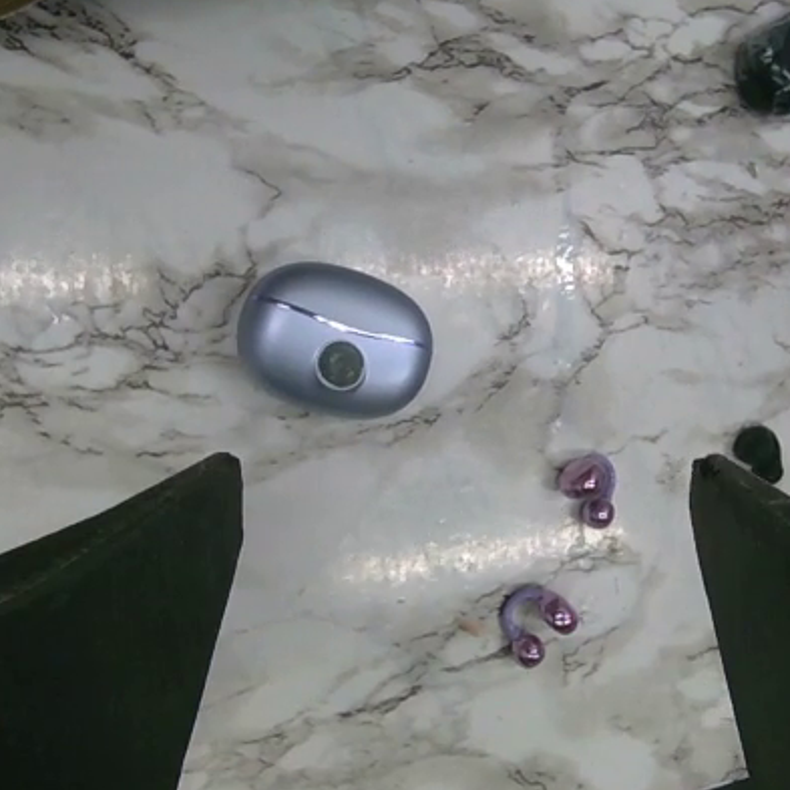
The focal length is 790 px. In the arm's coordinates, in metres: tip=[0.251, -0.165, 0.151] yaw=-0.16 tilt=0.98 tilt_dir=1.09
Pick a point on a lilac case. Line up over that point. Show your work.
Lilac case: at (334, 336)
Spot straight below the gripper: (315, 440)
Error right in the picture ≈ 0.000 m
Error up in the picture ≈ 0.034 m
Picture right, in the arm's axes = (cos(yaw), sin(yaw)) = (cos(-0.16), sin(-0.16)) = (0.987, -0.159)
Picture up, in the arm's axes = (-sin(yaw), cos(yaw)) = (0.159, 0.987)
Move = error right × picture right + error up × picture up = 0.000 × (0.987, -0.159) + 0.034 × (0.159, 0.987) = (0.005, 0.034) m
Target = tip + move = (0.251, -0.165) + (0.005, 0.034) = (0.256, -0.131) m
Length of the move = √(0.005² + 0.034²) = 0.034 m
Lined up to begin with (within 0.02 m)? 0.034 ≥ 0.02, so no
